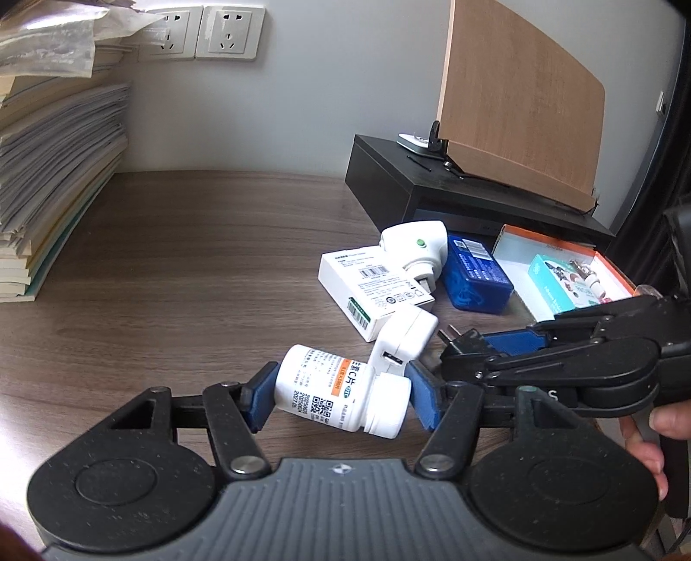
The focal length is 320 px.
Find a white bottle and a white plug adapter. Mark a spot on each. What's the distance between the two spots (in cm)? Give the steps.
White bottle: at (339, 392), depth: about 12.5 cm
White plug adapter: at (406, 334), depth: about 18.3 cm
Difference across the image: about 4.1 cm
Depth difference = 18.3 - 12.5 = 5.8 cm
Straight-line distance = sqrt(difference across the image^2 + depth difference^2) = sqrt(4.1^2 + 5.8^2) = 7.1 cm
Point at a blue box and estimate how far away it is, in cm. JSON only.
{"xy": [476, 283], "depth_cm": 26.7}
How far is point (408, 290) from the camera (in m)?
0.24
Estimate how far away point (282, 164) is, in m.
0.46
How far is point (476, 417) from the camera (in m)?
0.08
